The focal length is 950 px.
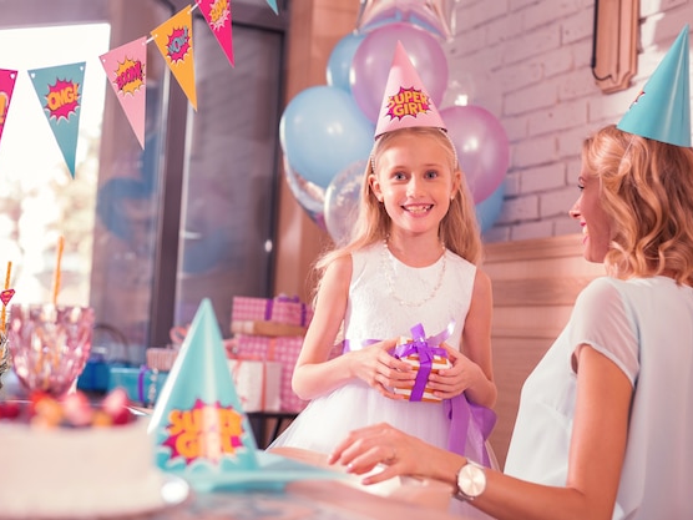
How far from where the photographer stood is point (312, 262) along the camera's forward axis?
423 centimetres

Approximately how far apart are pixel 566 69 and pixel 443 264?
125 cm

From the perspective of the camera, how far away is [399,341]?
1.87 m

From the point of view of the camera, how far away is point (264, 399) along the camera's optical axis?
3.37 meters

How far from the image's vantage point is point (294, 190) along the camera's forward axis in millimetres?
3534

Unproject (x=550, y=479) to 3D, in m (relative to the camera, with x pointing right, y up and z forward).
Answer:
(0.30, -0.32, 1.39)

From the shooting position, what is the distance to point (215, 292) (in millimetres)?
4492

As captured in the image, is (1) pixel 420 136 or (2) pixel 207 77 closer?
(1) pixel 420 136

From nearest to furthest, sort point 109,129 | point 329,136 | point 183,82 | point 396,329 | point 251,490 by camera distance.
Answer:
1. point 251,490
2. point 396,329
3. point 183,82
4. point 329,136
5. point 109,129

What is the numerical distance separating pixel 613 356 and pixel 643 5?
194 centimetres

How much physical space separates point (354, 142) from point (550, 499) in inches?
83.9

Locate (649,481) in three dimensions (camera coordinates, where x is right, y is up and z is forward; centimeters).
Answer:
(43, -31, 134)

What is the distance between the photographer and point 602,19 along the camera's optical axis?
118 inches

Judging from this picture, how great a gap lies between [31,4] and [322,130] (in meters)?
1.47

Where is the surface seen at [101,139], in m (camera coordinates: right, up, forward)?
(-1.05, 0.52, 4.08)

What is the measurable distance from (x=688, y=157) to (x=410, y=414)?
87 cm

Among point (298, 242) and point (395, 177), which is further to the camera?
point (298, 242)

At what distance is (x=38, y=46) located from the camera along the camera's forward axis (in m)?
3.88

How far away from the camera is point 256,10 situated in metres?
4.53

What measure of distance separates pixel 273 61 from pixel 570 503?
368 cm

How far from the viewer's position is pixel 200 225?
443 centimetres

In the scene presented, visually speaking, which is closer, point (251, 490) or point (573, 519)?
point (251, 490)

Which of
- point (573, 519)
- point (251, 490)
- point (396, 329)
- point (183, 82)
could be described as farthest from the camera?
point (183, 82)
